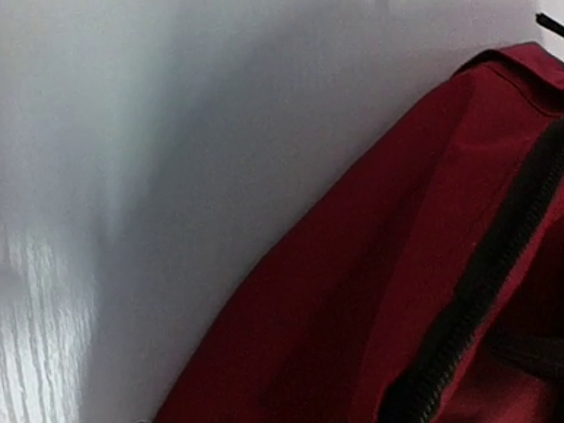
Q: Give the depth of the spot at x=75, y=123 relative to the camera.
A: 12.6 cm
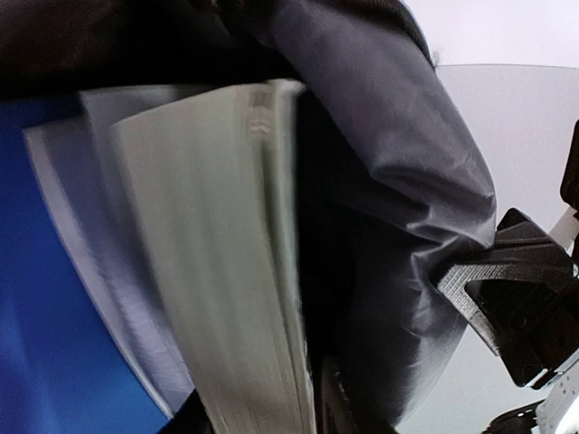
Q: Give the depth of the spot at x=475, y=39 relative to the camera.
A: 47.6 cm
